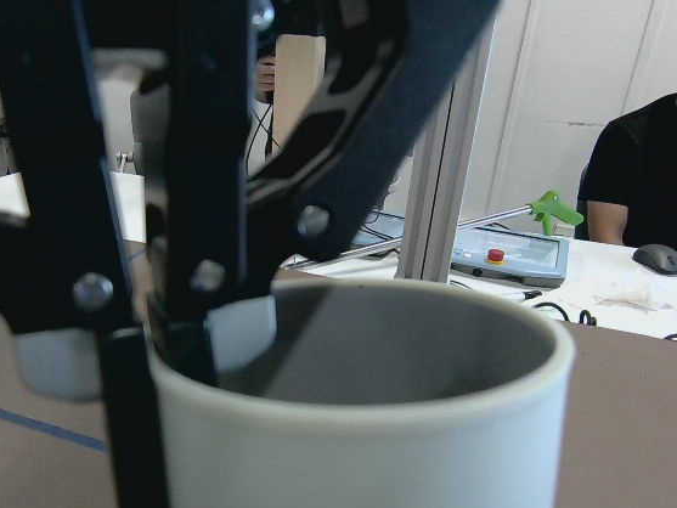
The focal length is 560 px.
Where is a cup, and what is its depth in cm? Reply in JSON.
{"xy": [383, 449], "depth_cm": 8.7}
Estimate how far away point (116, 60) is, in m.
0.091
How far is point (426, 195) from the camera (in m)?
0.647
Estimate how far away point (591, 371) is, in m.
0.582
